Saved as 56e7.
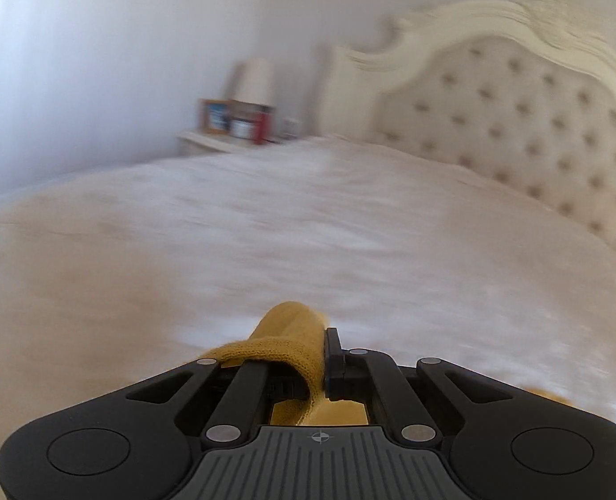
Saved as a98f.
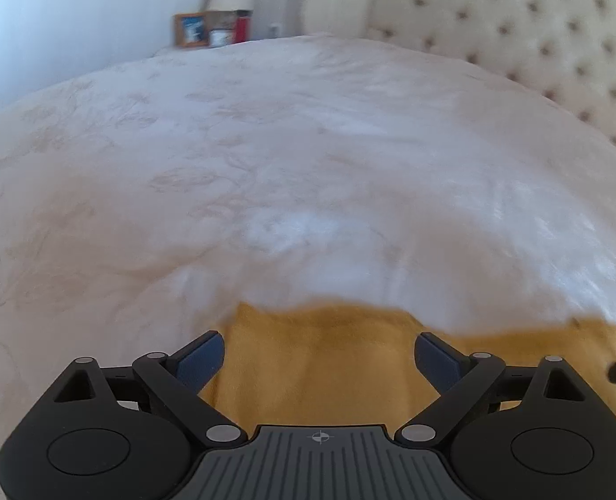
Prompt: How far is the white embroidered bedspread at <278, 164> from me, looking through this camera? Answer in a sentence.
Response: Relative to the camera, the white embroidered bedspread at <278, 164> sits at a depth of 34.0 cm.

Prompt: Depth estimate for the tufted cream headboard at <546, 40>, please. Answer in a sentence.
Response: Relative to the camera, the tufted cream headboard at <546, 40> sits at a depth of 74.9 cm.

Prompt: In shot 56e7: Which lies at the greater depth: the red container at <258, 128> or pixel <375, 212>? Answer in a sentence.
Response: From the camera's viewpoint, the farther of the red container at <258, 128> and pixel <375, 212> is the red container at <258, 128>.

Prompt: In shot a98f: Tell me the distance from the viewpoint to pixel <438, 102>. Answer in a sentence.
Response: The distance from the camera to pixel <438, 102> comes out to 68.2 cm.

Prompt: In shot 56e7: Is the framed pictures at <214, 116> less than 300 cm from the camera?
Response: yes

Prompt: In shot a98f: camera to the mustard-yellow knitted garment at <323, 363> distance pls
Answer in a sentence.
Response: The camera depth at the mustard-yellow knitted garment at <323, 363> is 18.5 cm.

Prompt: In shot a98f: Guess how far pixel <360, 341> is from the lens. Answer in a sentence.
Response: The z-distance from the camera to pixel <360, 341> is 20.1 cm.

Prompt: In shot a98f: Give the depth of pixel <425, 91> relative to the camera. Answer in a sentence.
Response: The camera is separated from pixel <425, 91> by 72.0 cm.

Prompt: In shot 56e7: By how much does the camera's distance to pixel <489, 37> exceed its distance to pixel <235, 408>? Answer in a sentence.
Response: Pixel <489, 37> sits deeper in the scene than pixel <235, 408>, by 88.7 cm.

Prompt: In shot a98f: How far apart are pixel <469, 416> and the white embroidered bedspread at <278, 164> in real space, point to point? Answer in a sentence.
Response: The actual distance between pixel <469, 416> and the white embroidered bedspread at <278, 164> is close to 31.2 cm.

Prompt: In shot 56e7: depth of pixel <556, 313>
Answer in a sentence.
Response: As far as I can tell, pixel <556, 313> is 56.0 cm from the camera.

